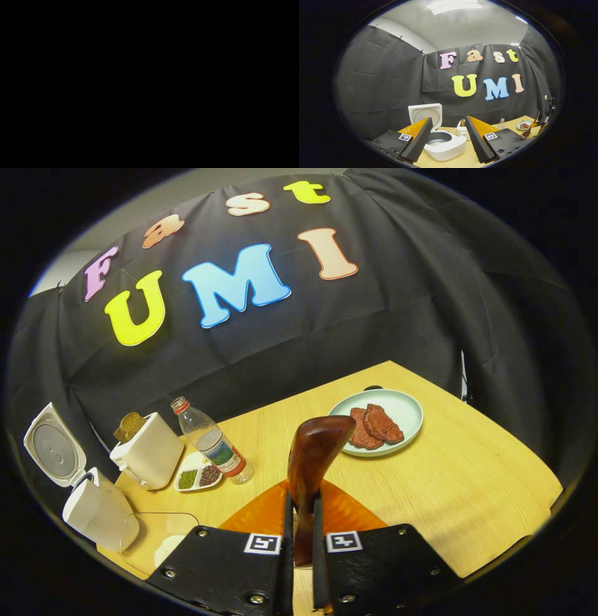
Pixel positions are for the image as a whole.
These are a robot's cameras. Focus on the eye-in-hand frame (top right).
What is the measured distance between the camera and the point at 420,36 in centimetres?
242.5

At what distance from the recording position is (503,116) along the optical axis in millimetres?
729

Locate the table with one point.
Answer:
(467, 158)

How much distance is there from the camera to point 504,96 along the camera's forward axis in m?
0.811

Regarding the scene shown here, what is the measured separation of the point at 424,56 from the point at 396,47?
2.230 ft

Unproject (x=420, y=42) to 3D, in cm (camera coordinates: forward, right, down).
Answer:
(237.2, -113.0, -188.4)

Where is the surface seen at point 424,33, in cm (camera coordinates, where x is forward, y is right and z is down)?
(225.6, -100.9, -240.2)

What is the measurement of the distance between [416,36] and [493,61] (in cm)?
300.1

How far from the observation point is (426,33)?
2261 millimetres

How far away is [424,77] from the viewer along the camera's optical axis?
1.228 metres

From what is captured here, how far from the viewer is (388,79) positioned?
0.658m

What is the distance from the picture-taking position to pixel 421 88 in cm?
117.3

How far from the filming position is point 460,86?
0.997 meters

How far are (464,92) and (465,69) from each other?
391 mm

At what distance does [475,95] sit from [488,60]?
0.667 metres

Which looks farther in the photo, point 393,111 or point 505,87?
point 505,87

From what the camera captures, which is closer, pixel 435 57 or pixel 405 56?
pixel 405 56

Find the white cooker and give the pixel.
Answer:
(446, 147)
